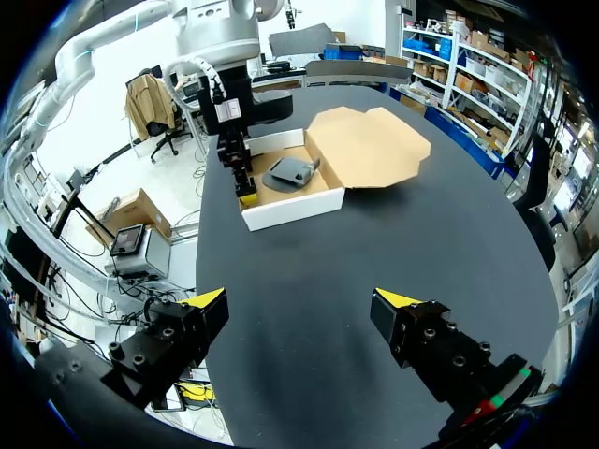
(1) Compute the depth difference, pixel column 168, row 238 minus pixel column 237, row 347. (Unit: centimetres)
Solution: 97.6
(2) Depth reading at pixel column 345, row 314? (Unit: centimetres)
Solution: 20.2
(3) What's the range from the camera to pixel column 465, row 223? (Unit: centimetres)
Solution: 25.9
(4) Estimate the camera's range to pixel column 383, row 370. (Unit: centimetres)
Solution: 15.7
(5) In this picture, how far from the camera is pixel column 324, row 135? (Unit: centimetres)
Solution: 33.9
(6) Judging from the image, how far is pixel column 237, row 347 from pixel column 324, row 135? (Unit: centimetres)
Solution: 36.2
(7) Say the depth of pixel column 401, row 230. (Unit: centimetres)
Solution: 26.2
